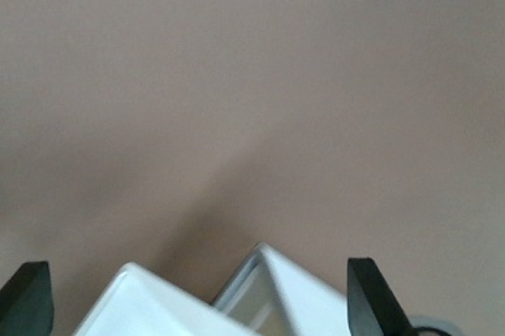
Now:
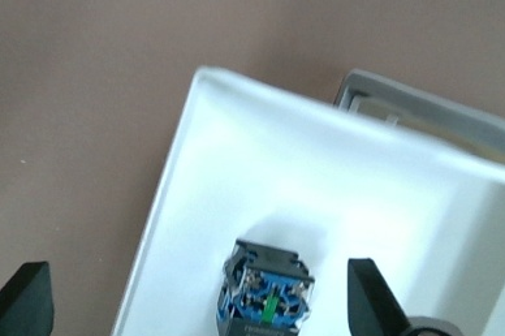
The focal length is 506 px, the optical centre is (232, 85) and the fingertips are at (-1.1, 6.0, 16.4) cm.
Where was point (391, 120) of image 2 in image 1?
[257, 320]
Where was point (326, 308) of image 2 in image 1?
out of view
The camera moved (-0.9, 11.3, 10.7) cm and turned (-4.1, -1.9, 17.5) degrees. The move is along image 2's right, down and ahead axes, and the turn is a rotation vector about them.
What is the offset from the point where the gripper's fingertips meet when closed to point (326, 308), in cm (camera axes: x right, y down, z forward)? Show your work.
In image 1: out of view, so can't triangulate
Depth by eye ≈ 25.2 cm
Right of the camera = (x - centre x) · depth / focal length = (326 - 232) · 25.2 / 506 = 4.7 cm
Down from the camera = (y - centre y) · depth / focal length = (308 - 85) · 25.2 / 506 = 11.1 cm
Offset = (right, down, depth) - fingertips = (4.7, 11.1, 25.2) - (-1.1, 6.0, 16.4) = (5.8, 5.1, 8.8) cm
If I closed now, would that point be between the fingertips? no
